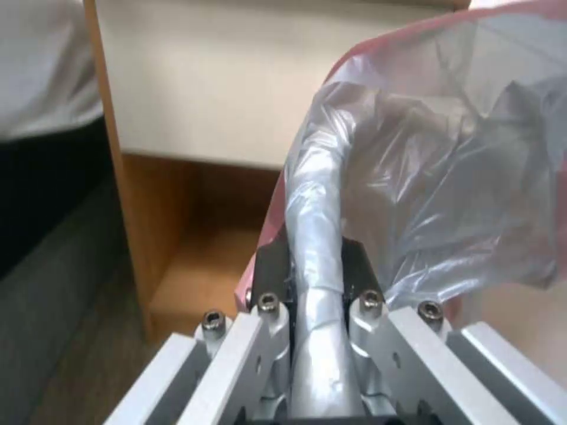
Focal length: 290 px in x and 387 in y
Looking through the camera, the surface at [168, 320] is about 49.6 centimetres away.
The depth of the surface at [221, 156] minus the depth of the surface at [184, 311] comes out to -12.4 centimetres.
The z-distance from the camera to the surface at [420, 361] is 7.1 centimetres.
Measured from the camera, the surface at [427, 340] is 7.5 centimetres away.
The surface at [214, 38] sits 31.2 centimetres from the camera.
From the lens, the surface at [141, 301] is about 47.3 centimetres away.
